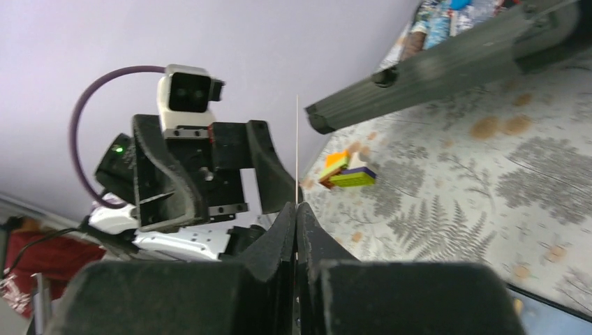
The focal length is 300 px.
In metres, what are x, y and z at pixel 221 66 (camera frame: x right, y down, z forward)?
(-0.186, -0.251, 0.725)

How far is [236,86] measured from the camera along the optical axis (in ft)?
2.462

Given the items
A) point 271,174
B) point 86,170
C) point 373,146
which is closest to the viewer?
point 271,174

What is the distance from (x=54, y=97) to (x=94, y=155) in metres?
0.144

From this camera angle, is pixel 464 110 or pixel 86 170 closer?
pixel 464 110

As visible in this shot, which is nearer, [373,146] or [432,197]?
[432,197]

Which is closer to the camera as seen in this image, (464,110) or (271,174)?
(271,174)

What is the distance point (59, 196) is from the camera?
0.700 meters

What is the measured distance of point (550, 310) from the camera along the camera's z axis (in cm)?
25.9

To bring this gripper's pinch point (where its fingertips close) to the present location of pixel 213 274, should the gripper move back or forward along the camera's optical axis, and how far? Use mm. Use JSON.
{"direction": "back", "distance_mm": 117}

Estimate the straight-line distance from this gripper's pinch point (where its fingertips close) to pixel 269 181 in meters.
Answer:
0.138

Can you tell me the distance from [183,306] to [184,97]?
302mm

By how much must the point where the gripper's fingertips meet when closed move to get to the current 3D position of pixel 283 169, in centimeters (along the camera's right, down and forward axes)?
(-1.3, -1.9, 12.0)

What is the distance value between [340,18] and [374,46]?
123 mm

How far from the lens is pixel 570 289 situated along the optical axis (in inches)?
10.16

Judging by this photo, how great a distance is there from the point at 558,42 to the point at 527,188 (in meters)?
0.180

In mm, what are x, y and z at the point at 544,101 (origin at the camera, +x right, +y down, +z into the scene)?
(295, -83, 357)

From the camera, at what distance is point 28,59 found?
607mm

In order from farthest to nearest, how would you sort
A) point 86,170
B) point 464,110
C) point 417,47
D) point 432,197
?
1. point 86,170
2. point 417,47
3. point 464,110
4. point 432,197

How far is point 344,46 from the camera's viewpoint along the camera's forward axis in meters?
0.801

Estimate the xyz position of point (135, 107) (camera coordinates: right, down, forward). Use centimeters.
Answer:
(-37.7, -14.5, 69.0)

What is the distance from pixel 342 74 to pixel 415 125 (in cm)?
35.8

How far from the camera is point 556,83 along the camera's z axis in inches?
14.09

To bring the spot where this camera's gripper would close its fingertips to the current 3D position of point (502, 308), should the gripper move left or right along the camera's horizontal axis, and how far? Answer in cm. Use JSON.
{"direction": "right", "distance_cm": 2.1}

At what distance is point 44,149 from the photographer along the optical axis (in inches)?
26.05

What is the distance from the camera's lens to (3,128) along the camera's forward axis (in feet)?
2.061

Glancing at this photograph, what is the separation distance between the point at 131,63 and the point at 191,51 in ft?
0.435
